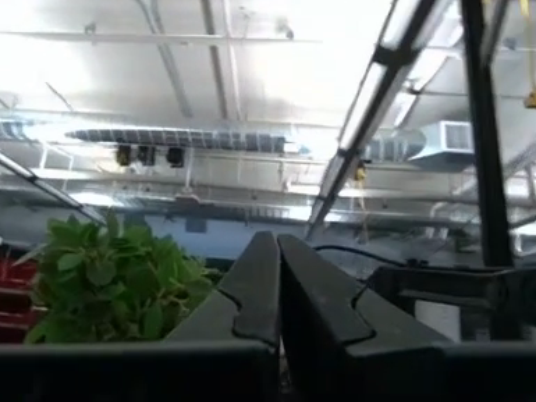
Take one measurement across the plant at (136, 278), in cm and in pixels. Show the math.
Actual size ≈ 16.2 cm
Opposite edges: (36, 278), (209, 278)
Apparent size = 209 − 36 = 173 px
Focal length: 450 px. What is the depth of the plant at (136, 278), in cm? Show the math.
Depth = focal length × actual size / apparent size = 450 × 16.2 / 173 = 42.1 cm
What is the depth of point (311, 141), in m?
3.873
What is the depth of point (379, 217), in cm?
465.8
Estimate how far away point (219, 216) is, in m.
5.001
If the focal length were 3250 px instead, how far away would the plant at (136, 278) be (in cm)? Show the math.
Depth = focal length × actual size / apparent size = 3250 × 16.2 / 173 = 304.3 cm
